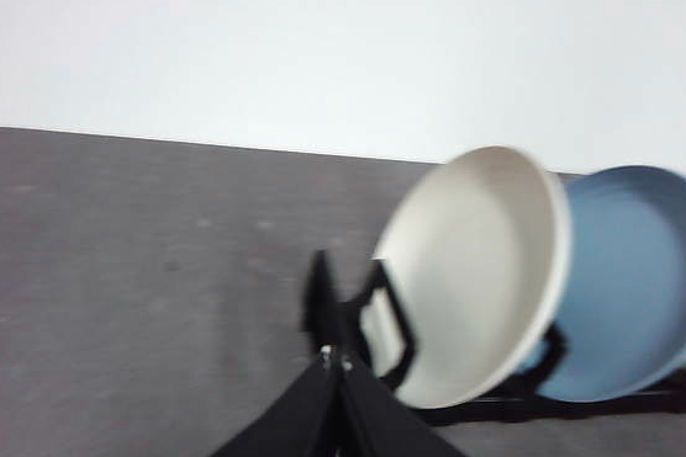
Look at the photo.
Current distance from fingertips to the light blue plate at pixel 640,302?
Answer: Measured from the fingertips, the light blue plate at pixel 640,302 is 37.1 cm away.
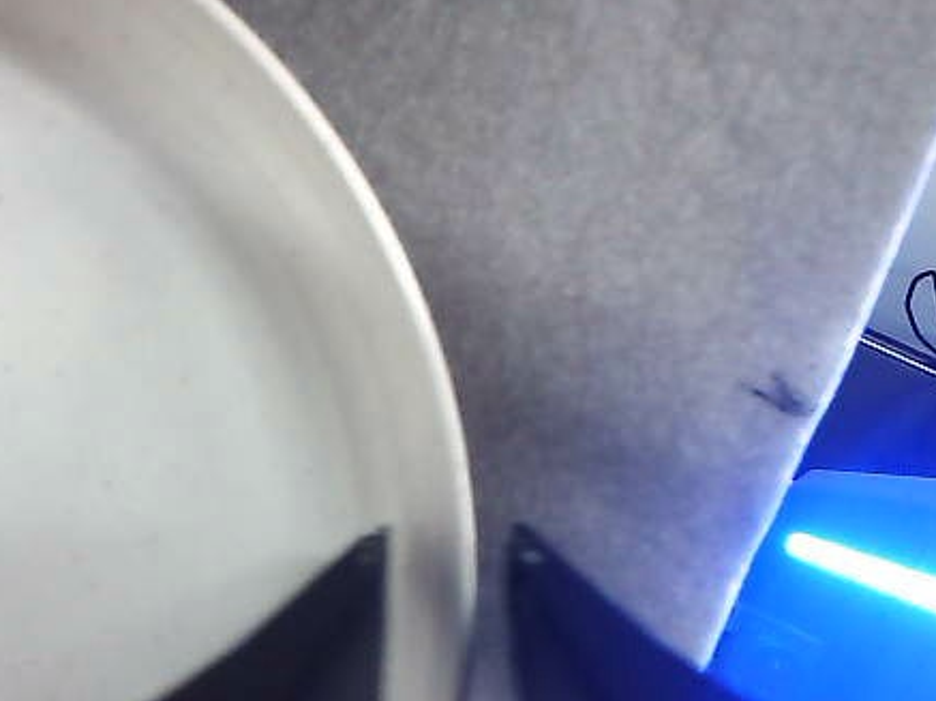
Current distance from fingertips to the plate at pixel 97,359?
Answer: Measured from the fingertips, the plate at pixel 97,359 is 6.1 cm away.
